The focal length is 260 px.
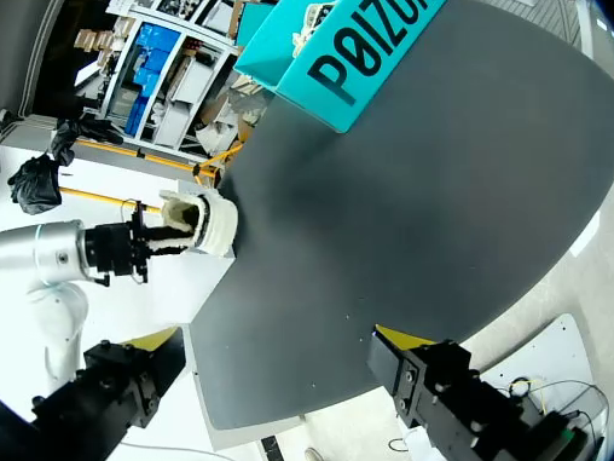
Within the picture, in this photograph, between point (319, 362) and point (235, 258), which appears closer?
point (319, 362)

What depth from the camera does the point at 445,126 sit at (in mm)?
288

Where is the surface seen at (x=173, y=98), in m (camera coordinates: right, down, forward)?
(-1.127, -1.179, 1.789)

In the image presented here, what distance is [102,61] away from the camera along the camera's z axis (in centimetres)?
131.5

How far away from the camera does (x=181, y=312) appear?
0.705 m

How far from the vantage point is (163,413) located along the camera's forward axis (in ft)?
3.350

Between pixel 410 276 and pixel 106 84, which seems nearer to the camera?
pixel 410 276

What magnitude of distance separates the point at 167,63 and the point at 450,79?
2185mm

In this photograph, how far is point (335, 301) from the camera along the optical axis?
374mm

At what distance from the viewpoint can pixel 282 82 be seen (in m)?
0.312

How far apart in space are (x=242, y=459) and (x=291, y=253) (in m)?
1.758

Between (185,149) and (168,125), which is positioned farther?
(185,149)

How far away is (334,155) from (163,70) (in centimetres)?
207.3

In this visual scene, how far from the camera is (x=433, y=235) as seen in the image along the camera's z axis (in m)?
0.286

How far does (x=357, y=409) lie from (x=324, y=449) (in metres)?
0.410

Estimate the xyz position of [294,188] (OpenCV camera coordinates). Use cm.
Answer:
(-2.4, -8.3, 49.6)

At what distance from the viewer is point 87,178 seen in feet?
5.227
